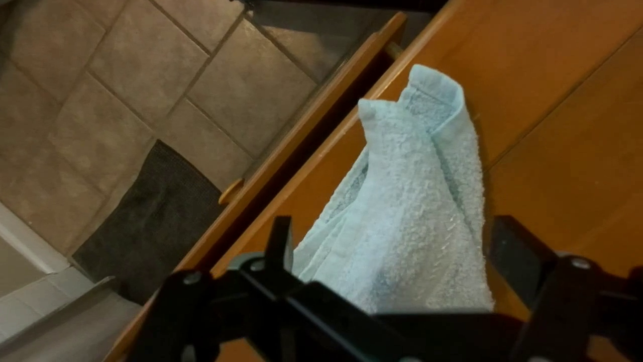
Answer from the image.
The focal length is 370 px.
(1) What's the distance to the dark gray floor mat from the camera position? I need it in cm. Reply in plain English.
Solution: The depth is 126.0 cm.
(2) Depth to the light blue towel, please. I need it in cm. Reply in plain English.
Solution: Maybe 21.5 cm.
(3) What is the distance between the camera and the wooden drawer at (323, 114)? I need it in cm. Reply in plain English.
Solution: 36.6 cm or so.
